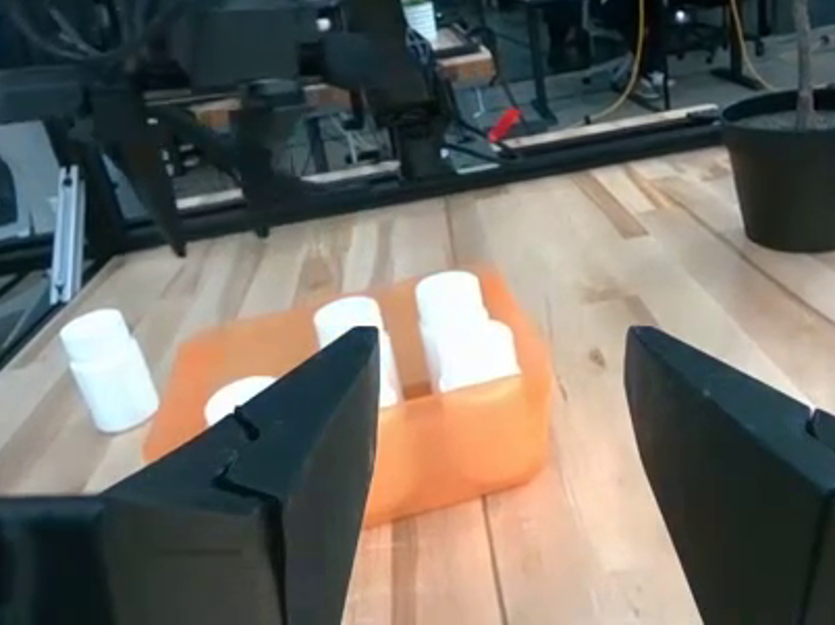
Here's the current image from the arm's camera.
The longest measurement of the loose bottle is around 7.9 centimeters.
